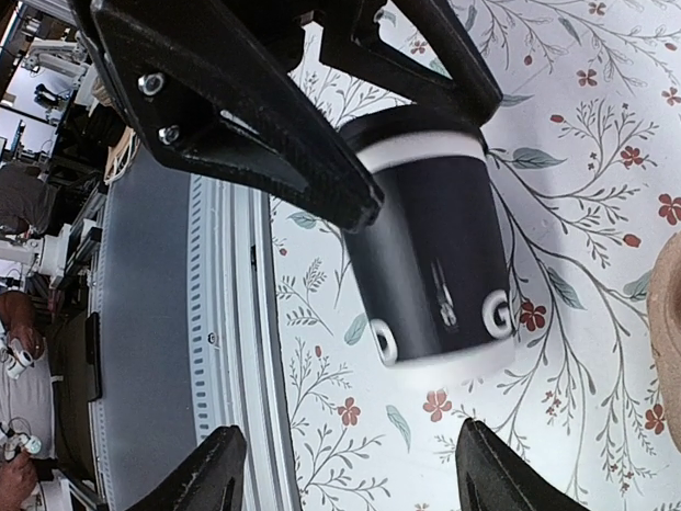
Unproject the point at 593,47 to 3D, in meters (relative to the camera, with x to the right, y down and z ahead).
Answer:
(0.158, -0.130, 0.171)

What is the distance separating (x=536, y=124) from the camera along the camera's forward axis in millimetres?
191

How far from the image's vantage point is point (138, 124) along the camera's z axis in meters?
0.09

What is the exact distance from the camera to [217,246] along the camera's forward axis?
357 mm

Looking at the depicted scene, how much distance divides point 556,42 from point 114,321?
2.153 feet

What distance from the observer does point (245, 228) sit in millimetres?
339

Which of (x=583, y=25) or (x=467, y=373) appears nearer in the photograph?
(x=467, y=373)

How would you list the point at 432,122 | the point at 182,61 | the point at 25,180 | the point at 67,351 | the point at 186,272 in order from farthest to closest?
the point at 25,180, the point at 67,351, the point at 186,272, the point at 432,122, the point at 182,61

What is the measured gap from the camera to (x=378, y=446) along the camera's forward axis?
0.21 metres

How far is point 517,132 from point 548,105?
0.03 meters

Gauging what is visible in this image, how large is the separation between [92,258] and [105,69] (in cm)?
76.6

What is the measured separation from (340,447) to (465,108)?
0.22 metres

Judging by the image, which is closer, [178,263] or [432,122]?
[432,122]

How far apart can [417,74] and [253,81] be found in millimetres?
70

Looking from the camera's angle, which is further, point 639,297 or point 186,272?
point 186,272

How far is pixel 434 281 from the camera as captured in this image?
0.14 metres

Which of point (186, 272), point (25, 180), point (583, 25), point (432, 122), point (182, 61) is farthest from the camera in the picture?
point (25, 180)

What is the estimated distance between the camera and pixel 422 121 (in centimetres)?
13.4

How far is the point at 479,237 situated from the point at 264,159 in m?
0.09

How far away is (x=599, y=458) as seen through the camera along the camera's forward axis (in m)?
0.14

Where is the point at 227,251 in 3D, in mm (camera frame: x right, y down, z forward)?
(-109, -4, 350)

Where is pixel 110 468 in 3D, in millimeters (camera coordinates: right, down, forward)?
(-390, 361, 478)

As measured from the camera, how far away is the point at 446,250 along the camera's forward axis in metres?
0.14
